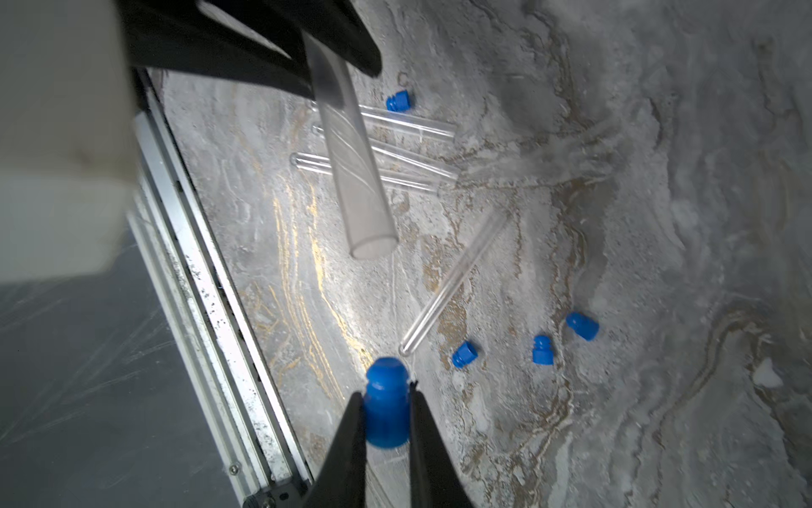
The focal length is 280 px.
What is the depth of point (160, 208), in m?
0.31
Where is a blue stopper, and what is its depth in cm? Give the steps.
Location: (387, 407)
Edges: (363, 403), (409, 402)
Apparent size = sqrt((409 - 363)^2 + (403 - 402)^2) = 46 px
Actual size ≈ 1.4 cm
Distance from the camera = focal length * actual size / apparent size = 280 * 1.4 / 46 = 8.5 cm
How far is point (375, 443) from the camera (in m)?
0.09
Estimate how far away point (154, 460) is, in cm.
31.5
